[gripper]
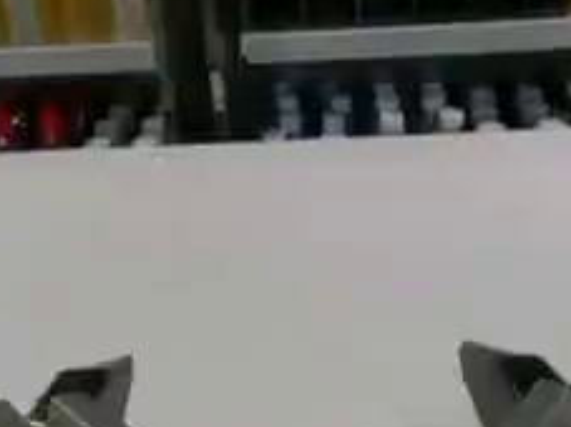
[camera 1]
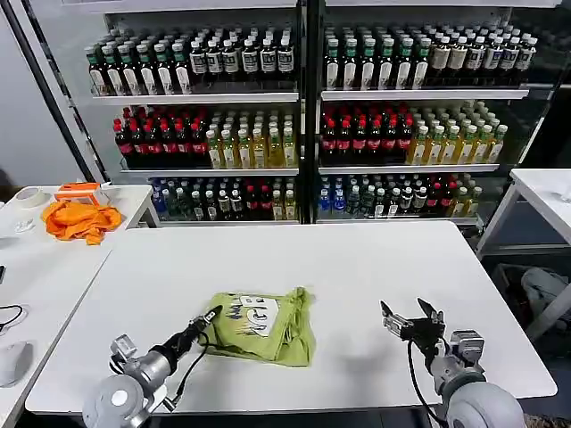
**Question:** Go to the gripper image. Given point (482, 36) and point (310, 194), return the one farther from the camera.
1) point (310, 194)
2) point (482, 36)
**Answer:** 2)

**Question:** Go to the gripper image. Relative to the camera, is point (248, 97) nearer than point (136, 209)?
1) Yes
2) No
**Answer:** 2)

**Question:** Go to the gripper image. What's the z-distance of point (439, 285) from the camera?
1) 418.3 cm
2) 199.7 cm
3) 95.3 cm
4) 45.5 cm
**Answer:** 4)

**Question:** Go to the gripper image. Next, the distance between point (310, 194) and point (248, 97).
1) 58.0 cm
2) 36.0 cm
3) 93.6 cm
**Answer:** 1)

